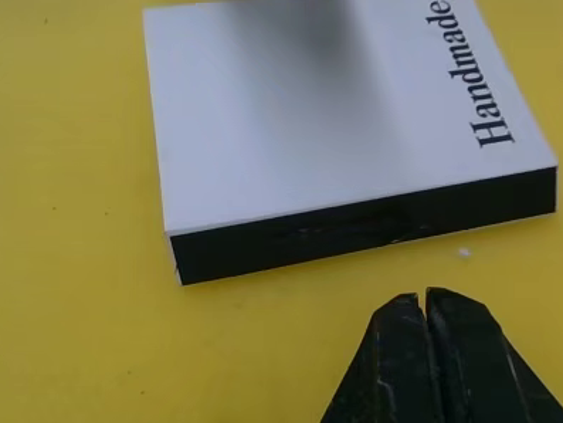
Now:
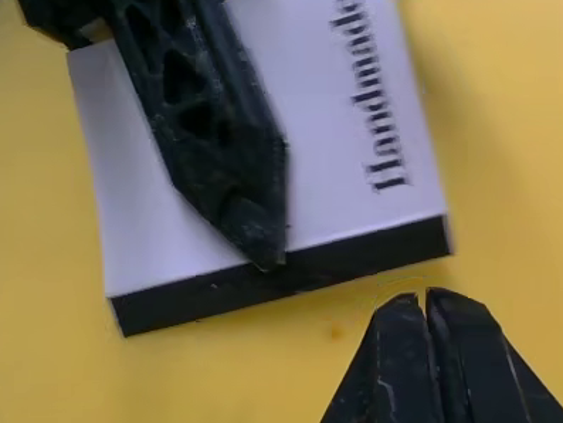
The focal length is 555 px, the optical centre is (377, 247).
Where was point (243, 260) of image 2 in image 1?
moved
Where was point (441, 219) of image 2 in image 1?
moved
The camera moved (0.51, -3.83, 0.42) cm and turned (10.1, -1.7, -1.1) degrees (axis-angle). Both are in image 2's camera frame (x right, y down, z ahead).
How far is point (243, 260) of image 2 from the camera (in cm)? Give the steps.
Same point in image 1: it moved, so can't triangulate
Estimated depth ≈ 12.9 cm
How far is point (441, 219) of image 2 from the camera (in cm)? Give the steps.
Same point in image 1: it moved, so can't triangulate
Estimated depth ≈ 12.8 cm
